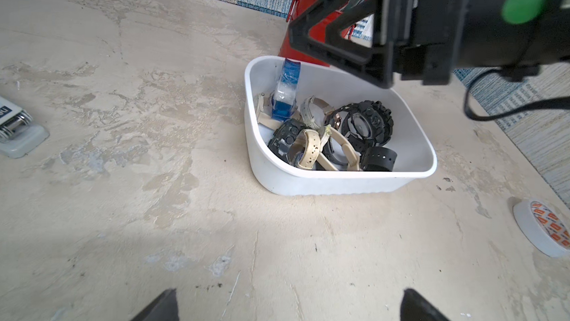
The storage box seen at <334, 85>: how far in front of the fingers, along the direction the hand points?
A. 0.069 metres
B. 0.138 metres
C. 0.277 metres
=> C. 0.277 metres
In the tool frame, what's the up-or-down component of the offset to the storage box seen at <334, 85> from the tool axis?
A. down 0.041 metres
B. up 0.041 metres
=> B. up 0.041 metres
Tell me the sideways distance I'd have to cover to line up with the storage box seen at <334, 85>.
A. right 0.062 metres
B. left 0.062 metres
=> A. right 0.062 metres
